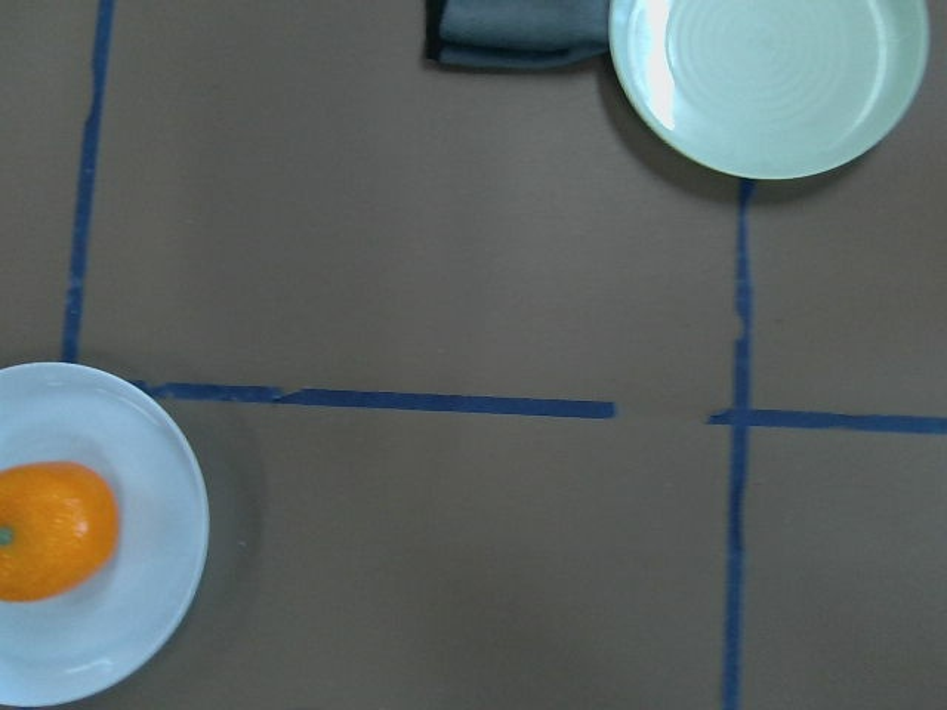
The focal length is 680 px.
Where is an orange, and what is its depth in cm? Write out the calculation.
Pixel: (56, 503)
Opposite edges: (59, 462), (59, 592)
Size in the image = 592 - 462 = 130 px
True size ≈ 7.0 cm
Distance from the camera = focal length × true size / size in the image = 680 × 7.0 / 130 = 36.6 cm
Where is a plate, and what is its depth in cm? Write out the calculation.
Pixel: (771, 89)
Opposite edges: (625, 89), (916, 89)
Size in the image = 916 - 625 = 291 px
True size ≈ 17.4 cm
Distance from the camera = focal length × true size / size in the image = 680 × 17.4 / 291 = 40.7 cm
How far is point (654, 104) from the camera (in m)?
0.411
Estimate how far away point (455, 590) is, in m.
0.394
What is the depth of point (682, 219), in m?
0.411
